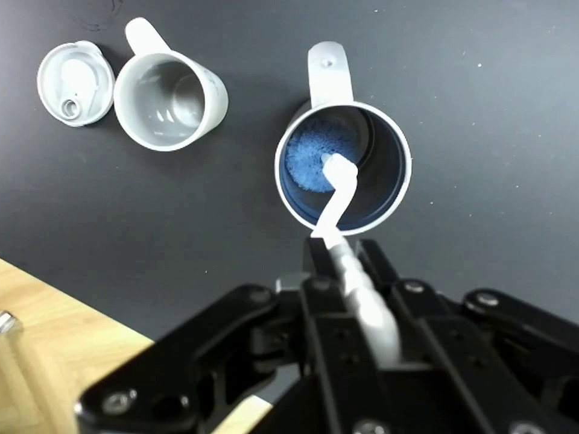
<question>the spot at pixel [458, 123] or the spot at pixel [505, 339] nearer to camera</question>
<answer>spot at pixel [505, 339]</answer>
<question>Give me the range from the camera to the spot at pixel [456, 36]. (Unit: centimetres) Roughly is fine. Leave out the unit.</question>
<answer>47</answer>
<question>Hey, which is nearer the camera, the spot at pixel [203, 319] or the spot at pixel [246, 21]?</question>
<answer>spot at pixel [203, 319]</answer>
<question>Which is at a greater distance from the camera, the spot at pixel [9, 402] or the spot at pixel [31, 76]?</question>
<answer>spot at pixel [9, 402]</answer>
